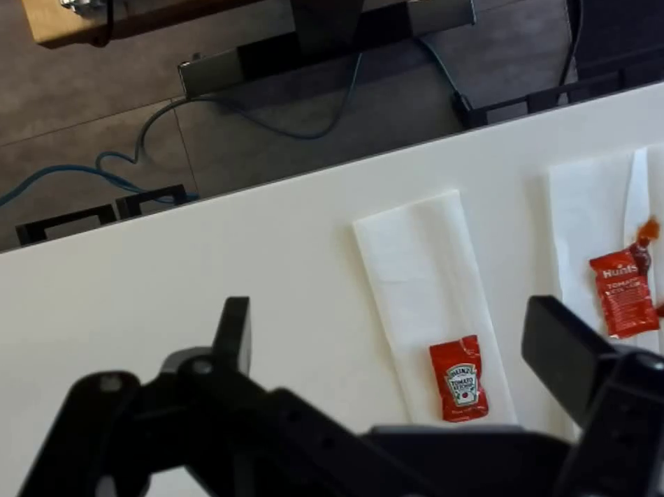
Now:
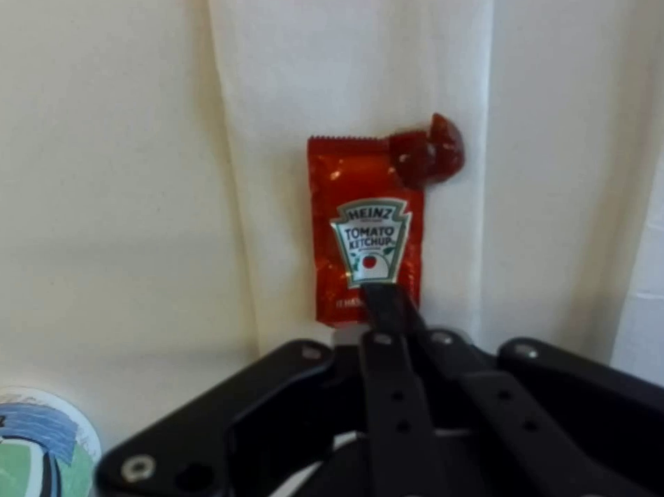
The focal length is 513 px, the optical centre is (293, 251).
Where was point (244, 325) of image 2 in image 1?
hidden
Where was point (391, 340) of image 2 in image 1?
on the gripper
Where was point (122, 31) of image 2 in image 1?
[350, 320]
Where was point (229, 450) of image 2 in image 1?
on the gripper
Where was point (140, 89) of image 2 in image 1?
[358, 339]
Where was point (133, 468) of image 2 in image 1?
on the gripper
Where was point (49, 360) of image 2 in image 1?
hidden
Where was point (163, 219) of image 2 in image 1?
[370, 388]
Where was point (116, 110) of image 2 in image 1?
[348, 348]
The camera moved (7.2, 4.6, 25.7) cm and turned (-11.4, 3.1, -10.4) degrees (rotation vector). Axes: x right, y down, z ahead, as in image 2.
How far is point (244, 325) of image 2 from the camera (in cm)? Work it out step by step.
In image 1: hidden, so can't triangulate
Estimated depth ≈ 19.6 cm
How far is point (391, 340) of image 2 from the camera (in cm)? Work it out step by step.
In image 1: it moves with the camera, so can't triangulate
Estimated depth ≈ 12.6 cm
